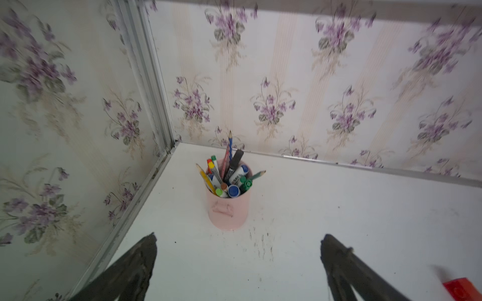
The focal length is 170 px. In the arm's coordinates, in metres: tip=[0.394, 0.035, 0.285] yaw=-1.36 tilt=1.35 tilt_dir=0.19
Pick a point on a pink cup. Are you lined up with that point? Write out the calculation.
Pink cup: at (229, 216)
Going straight down, the gripper lands: below the picture
Error right in the picture ≈ -0.004 m
Error up in the picture ≈ 0.130 m
Picture right, in the arm's axes = (cos(yaw), sin(yaw)) = (cos(-1.36), sin(-1.36)) = (0.209, -0.978)
Picture up, in the arm's axes = (-sin(yaw), cos(yaw)) = (0.978, 0.209)
Move = error right * picture right + error up * picture up = -0.004 * (0.209, -0.978) + 0.130 * (0.978, 0.209) = (0.126, 0.031) m
Goal = tip + move = (0.394, 0.035) + (0.126, 0.031) = (0.520, 0.066) m
Length of the move = sqrt(0.126^2 + 0.031^2) = 0.130 m
Lined up (within 0.02 m)? 0.130 >= 0.02, so no
